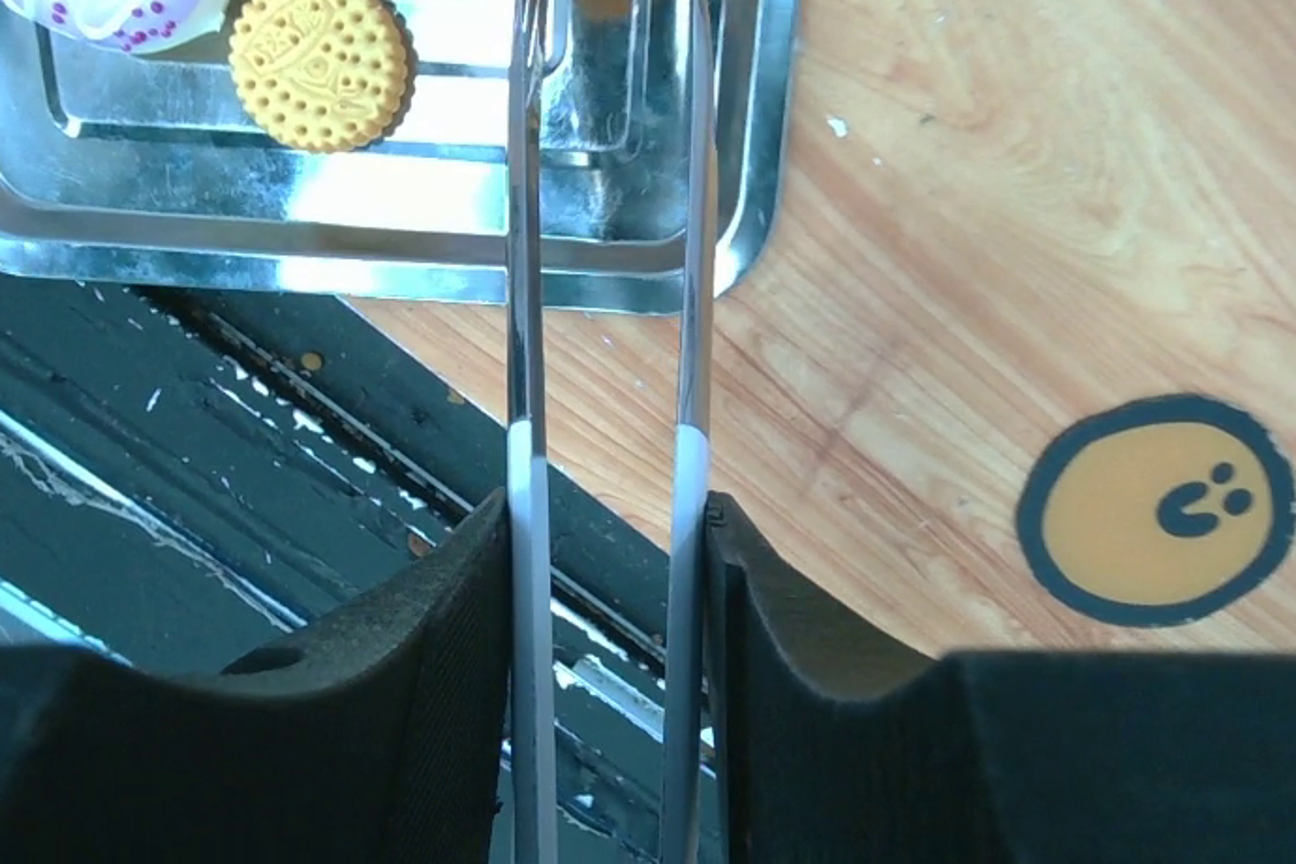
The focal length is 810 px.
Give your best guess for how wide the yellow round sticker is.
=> 8.8 cm
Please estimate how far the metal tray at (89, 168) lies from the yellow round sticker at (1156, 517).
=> 35.6 cm
